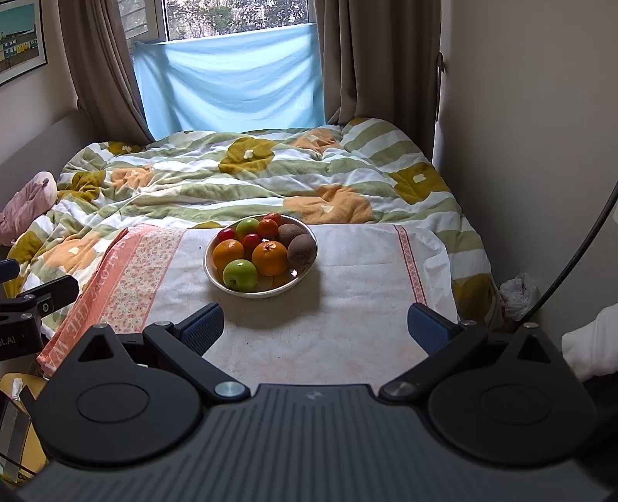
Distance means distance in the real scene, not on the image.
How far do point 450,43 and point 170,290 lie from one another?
1508mm

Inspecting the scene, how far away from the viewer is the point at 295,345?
39.1cm

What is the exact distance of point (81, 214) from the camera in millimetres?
937

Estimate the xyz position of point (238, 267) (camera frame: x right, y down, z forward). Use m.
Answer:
(-0.115, 0.047, 0.435)

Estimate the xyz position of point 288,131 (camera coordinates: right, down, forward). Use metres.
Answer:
(-0.128, -0.559, 1.445)

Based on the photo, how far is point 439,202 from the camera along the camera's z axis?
2.805 feet

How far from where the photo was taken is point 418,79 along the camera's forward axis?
1.278 m

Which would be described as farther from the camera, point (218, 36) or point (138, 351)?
point (218, 36)

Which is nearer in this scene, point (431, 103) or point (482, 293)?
point (482, 293)

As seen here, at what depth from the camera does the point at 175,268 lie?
20.13 inches

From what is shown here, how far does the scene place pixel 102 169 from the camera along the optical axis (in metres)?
1.179

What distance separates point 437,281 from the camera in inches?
17.57

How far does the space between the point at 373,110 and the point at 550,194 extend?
934mm

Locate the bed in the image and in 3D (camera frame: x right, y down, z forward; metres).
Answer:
(270, 173), at (-0.160, -0.238, 1.060)

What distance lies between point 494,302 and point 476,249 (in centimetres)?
16.0

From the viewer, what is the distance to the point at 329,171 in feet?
3.445

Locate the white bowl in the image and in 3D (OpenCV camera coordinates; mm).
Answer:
(301, 276), at (-17, 61, 447)

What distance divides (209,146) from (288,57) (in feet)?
2.267

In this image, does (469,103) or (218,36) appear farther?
(218,36)

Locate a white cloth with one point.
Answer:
[347, 309]
